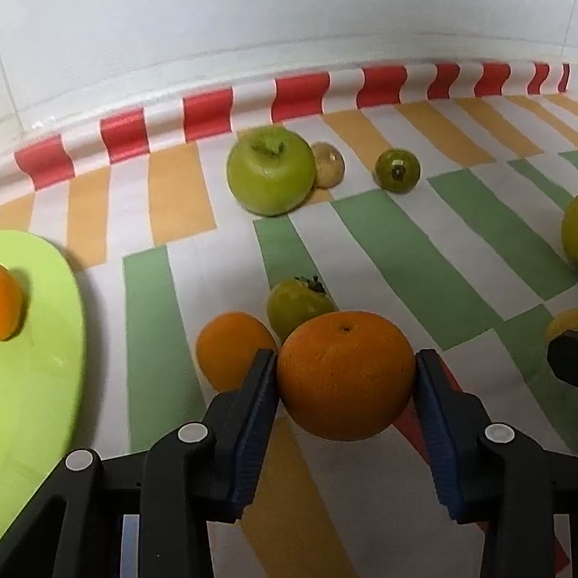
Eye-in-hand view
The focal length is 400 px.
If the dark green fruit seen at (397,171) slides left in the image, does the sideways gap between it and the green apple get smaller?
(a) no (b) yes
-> b
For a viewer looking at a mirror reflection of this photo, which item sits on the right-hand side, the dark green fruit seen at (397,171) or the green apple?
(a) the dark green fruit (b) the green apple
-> b
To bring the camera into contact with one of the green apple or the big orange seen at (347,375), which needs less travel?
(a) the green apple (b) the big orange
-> b
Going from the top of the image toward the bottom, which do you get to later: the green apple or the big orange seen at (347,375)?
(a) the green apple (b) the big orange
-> b
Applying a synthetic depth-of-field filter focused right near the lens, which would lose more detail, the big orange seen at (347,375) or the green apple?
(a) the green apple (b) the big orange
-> a
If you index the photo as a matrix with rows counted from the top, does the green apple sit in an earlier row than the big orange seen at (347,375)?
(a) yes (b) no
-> a
